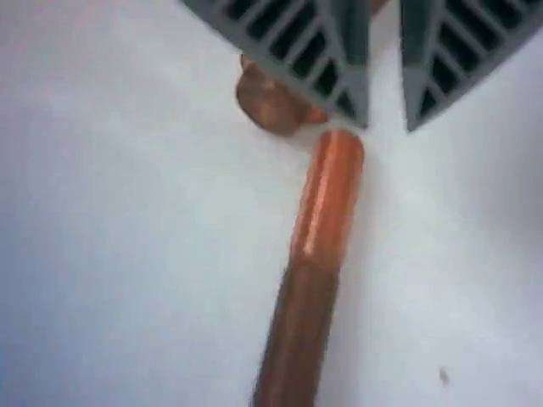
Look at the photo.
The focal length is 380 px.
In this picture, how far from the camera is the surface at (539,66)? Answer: About 5.6 in.
